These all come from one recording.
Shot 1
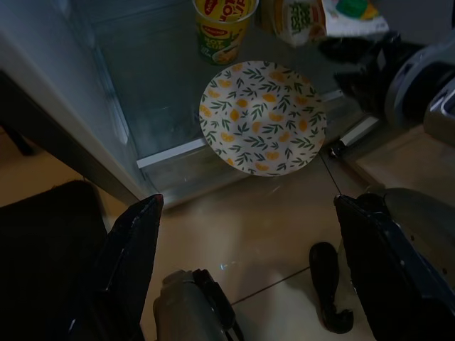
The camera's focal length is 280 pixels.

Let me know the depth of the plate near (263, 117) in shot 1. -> About 32.9 centimetres
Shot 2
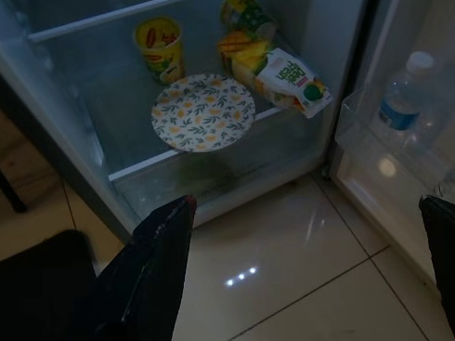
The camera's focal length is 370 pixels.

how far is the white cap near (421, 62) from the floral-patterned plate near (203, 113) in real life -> About 30.3 centimetres
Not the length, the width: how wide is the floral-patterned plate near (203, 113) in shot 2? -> About 14.9 centimetres
